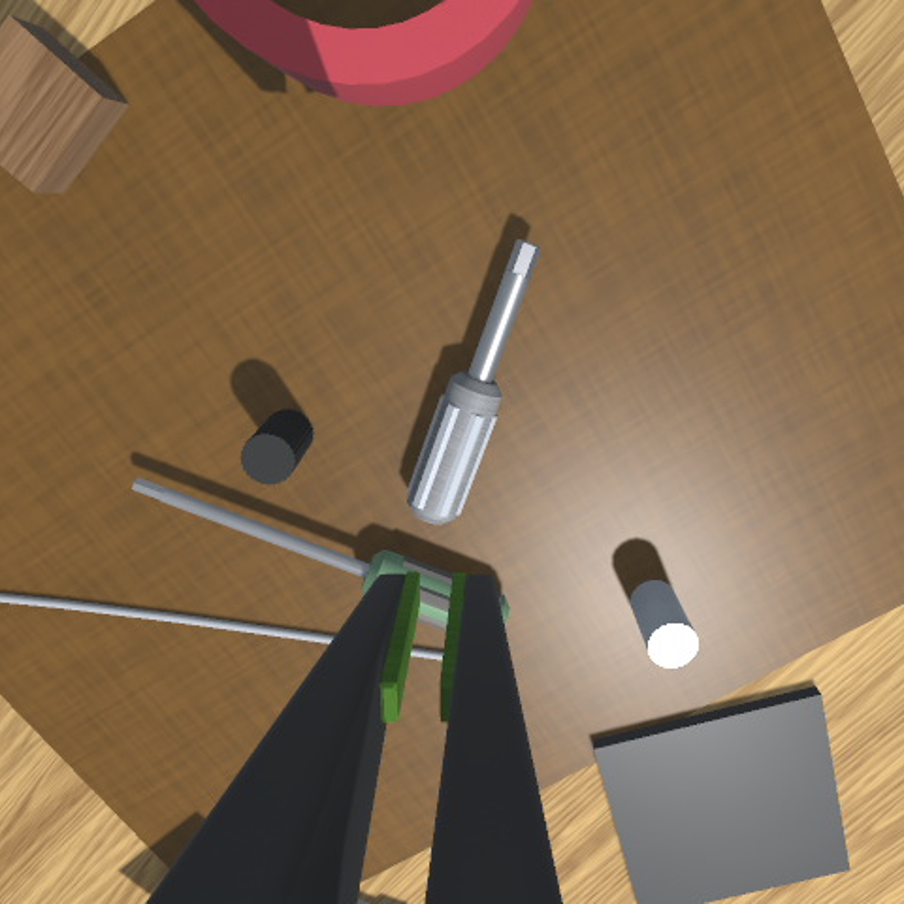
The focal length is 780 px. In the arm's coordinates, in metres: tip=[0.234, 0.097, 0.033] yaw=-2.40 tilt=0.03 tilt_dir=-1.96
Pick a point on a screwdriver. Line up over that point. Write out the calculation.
Screwdriver: pixel (469, 405)
Spot straight below the gripper: (455, 397)
Gap right in the picture ≈ 0.004 m
Gap up in the picture ≈ -0.003 m
Picture right, in the arm's axes = (cos(yaw), sin(yaw)) = (cos(-2.40), sin(-2.40)) = (-0.737, -0.675)
Picture up, in the arm's axes = (-sin(yaw), cos(yaw)) = (0.675, -0.737)
Move = gap right * picture right + gap up * picture up = 0.004 * (-0.737, -0.675) + (-0.003) * (0.675, -0.737) = (-0.005, 0.000) m
Goal = tip + move = (0.234, 0.097) + (-0.005, 0.000) = (0.229, 0.097) m
Distance to move = sqrt((-0.005)^2 + 0.000^2) = 0.005 m
Lined up already (within 0.02 m)? 0.005 < 0.02, so yes
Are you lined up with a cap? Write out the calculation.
Cap: pixel (277, 447)
Spot straight below the gripper: (455, 397)
Gap right in the picture ≈ -0.054 m
Gap up in the picture ≈ -0.013 m
Picture right, in the arm's axes = (cos(yaw), sin(yaw)) = (cos(-2.40), sin(-2.40)) = (-0.737, -0.675)
Picture up, in the arm's axes = (-sin(yaw), cos(yaw)) = (0.675, -0.737)
Move = gap right * picture right + gap up * picture up = -0.054 * (-0.737, -0.675) + (-0.013) * (0.675, -0.737) = (0.031, 0.046) m
Goal = tip + move = (0.234, 0.097) + (0.031, 0.046) = (0.265, 0.143) m
Distance to move = sqrt(0.031^2 + 0.046^2) = 0.055 m
Lined up (within 0.02 m)? 0.055 >= 0.02, so no
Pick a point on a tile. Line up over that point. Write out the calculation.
Tile: pixel (726, 801)
Spot straight below the gripper: (455, 397)
Gap right in the picture ≈ 0.107 m
Gap up in the picture ≈ -0.172 m
Picture right, in the arm's axes = (cos(yaw), sin(yaw)) = (cos(-2.40), sin(-2.40)) = (-0.737, -0.675)
Picture up, in the arm's axes = (-sin(yaw), cos(yaw)) = (0.675, -0.737)
Move = gap right * picture right + gap up * picture up = 0.107 * (-0.737, -0.675) + (-0.172) * (0.675, -0.737) = (-0.195, 0.055) m
Goal = tip + move = (0.234, 0.097) + (-0.195, 0.055) = (0.039, 0.152) m
Distance to move = sqrt((-0.195)^2 + 0.055^2) = 0.203 m
Lined up already (within 0.02 m)? 0.203 >= 0.02, so no
